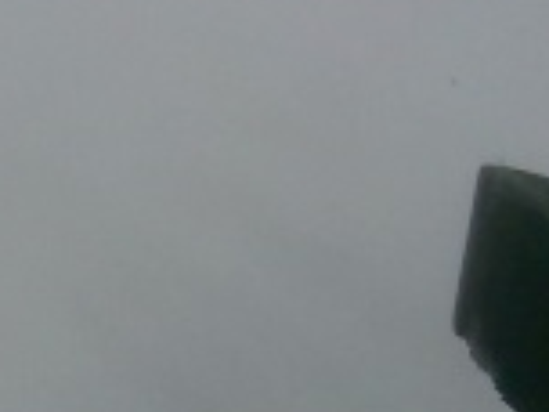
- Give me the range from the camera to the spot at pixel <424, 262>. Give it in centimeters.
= 25.8
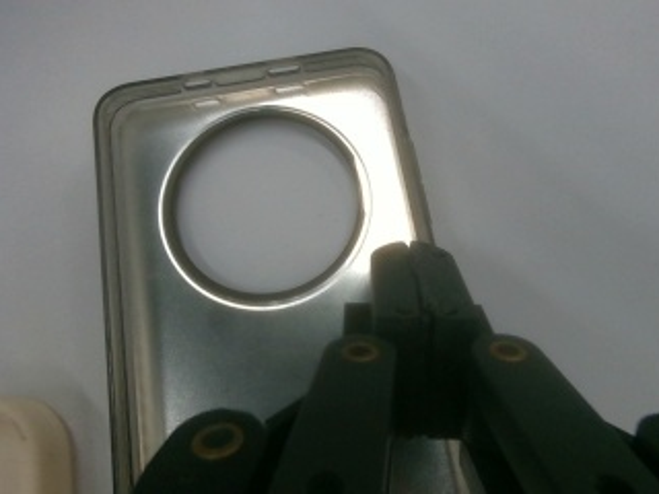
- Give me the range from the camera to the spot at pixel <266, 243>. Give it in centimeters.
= 12.3
